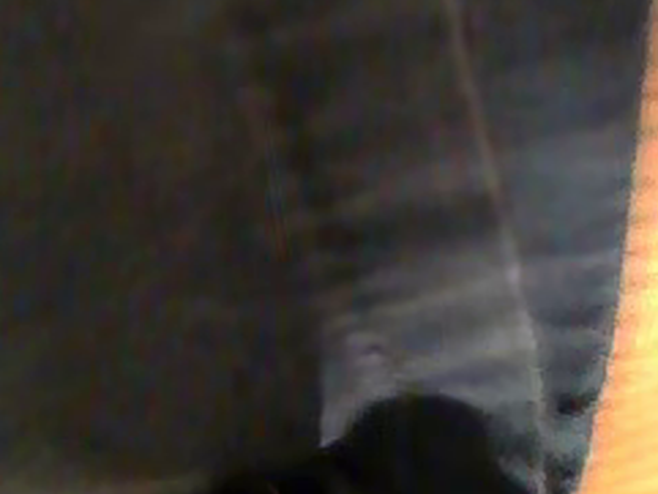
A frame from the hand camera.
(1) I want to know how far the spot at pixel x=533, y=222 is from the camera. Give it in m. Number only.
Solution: 0.085
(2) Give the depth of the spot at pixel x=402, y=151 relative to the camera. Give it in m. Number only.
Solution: 0.075
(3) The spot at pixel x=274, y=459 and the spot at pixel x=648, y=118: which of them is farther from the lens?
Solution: spot at pixel x=274, y=459
